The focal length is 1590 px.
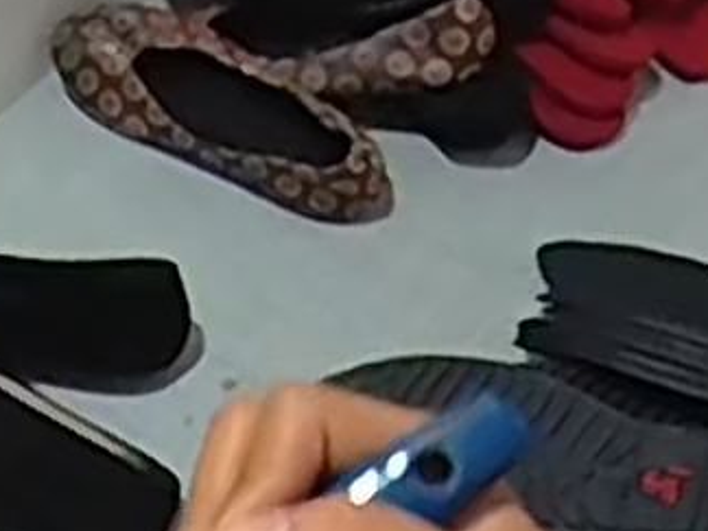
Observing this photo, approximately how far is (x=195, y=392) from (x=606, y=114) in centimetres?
31.5

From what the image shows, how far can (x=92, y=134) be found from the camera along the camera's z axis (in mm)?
955

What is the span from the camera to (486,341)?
0.85 metres

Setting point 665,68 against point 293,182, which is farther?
point 665,68

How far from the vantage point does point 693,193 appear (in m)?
0.91

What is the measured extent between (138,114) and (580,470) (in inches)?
15.62

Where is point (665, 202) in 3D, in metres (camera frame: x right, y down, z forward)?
(0.172, -0.035, 0.912)

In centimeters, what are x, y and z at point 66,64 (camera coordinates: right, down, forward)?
(-17.4, -12.2, 95.6)

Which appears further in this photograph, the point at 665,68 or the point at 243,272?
the point at 665,68

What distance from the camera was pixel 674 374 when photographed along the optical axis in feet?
2.47

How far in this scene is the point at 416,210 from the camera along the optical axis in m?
0.91

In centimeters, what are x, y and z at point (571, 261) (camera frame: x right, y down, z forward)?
(11.7, -0.2, 88.0)

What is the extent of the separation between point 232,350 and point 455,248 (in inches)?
5.60

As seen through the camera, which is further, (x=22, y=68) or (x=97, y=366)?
(x=22, y=68)

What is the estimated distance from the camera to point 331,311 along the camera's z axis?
2.840 feet

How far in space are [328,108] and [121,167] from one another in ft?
0.42

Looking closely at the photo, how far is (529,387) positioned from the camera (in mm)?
675

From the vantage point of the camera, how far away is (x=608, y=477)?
641 mm

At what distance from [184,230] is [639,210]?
0.25 m

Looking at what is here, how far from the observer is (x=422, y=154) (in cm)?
93.2

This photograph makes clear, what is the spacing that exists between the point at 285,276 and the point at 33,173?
17.5 cm
